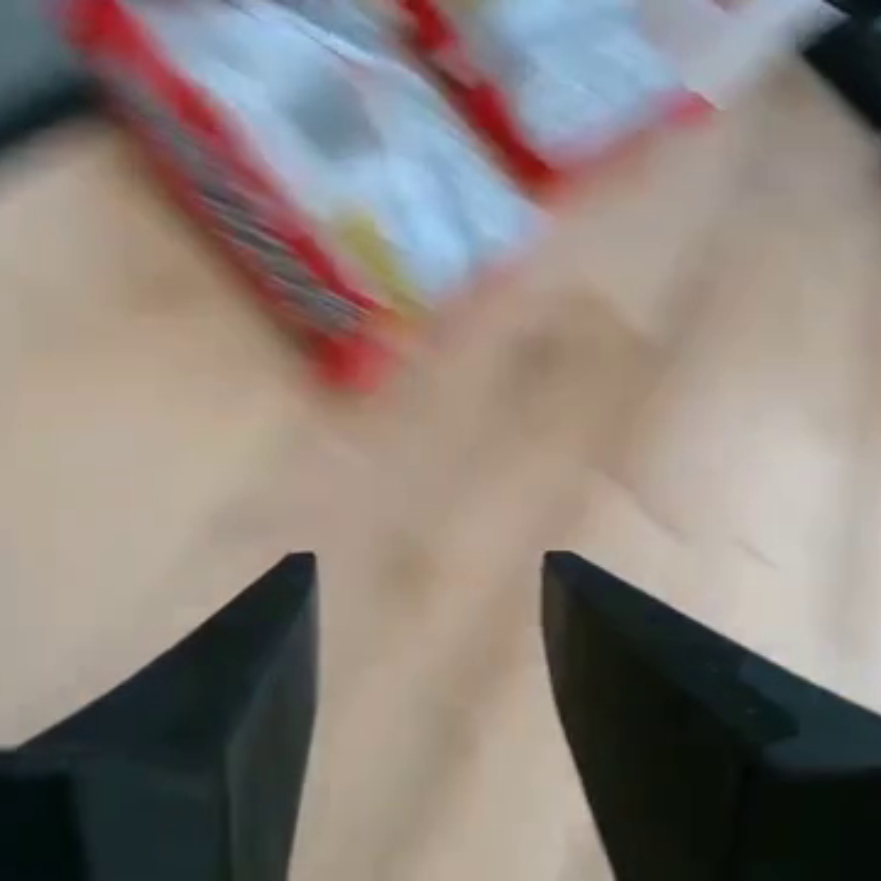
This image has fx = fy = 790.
You're trying to reach the red-white Maruchan packet near (312, 148). Move left or right? Left
Tell me whether the red-white Maruchan packet near (312, 148) is above or below the gripper axis in the wrist view, and how far. 5.6 centimetres up
What is the depth gap between the gripper fingertips and the red-white Maruchan packet near (312, 148), along the approach direction only? 14.3 centimetres
